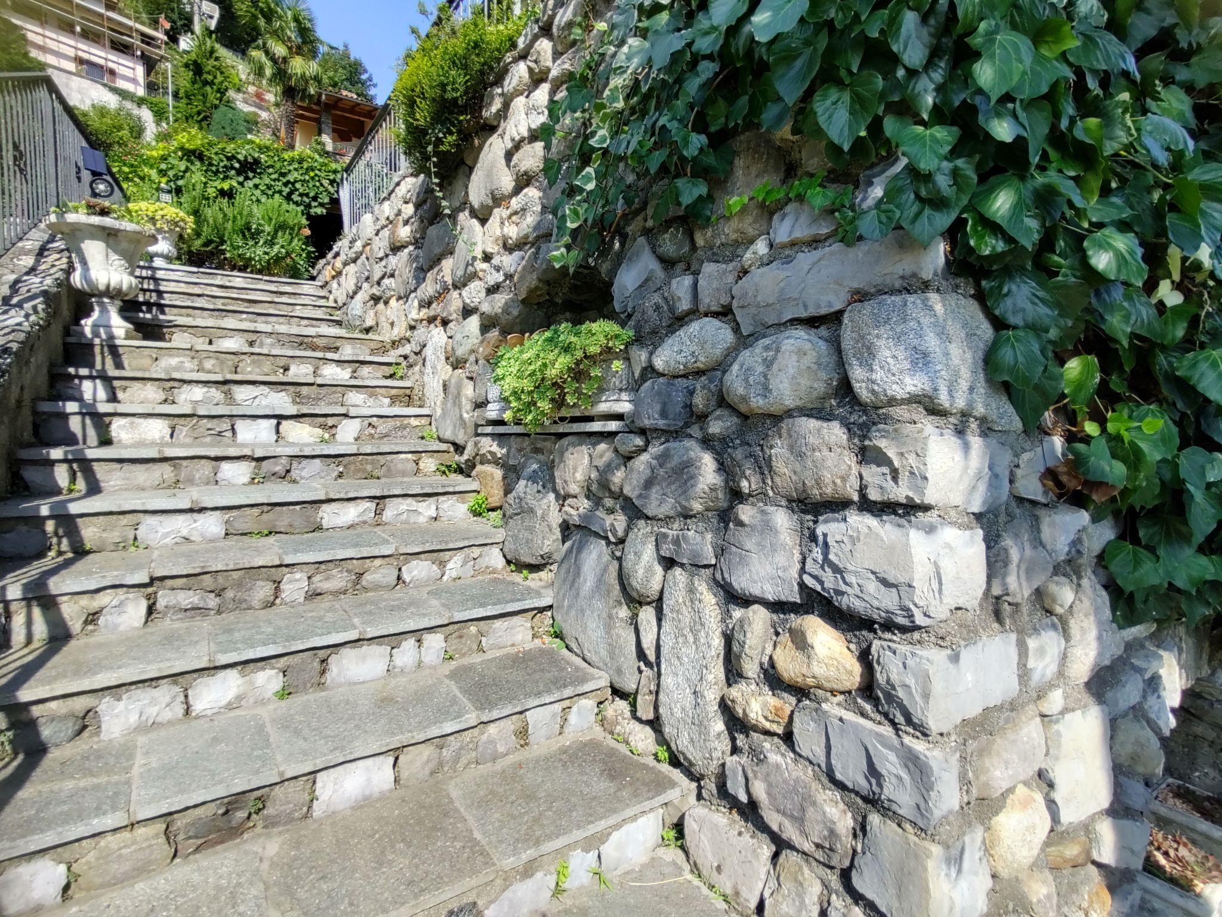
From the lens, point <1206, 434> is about 183 cm away.
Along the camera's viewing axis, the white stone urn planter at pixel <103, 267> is 377 cm out.
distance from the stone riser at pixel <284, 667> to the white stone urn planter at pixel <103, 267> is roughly 285 cm
